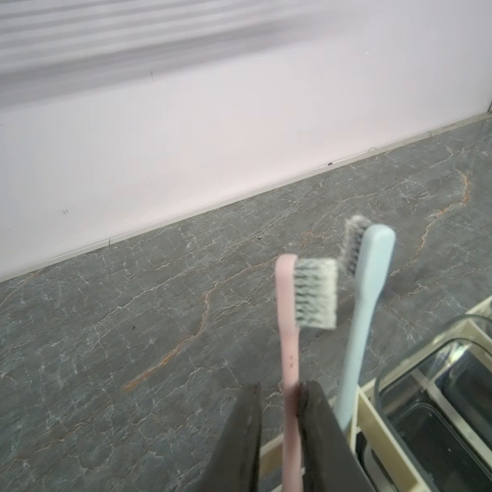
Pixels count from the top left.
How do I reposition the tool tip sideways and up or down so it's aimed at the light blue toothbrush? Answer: right: 0.030 m, up: 0.048 m
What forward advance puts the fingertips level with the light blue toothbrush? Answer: 0.016 m
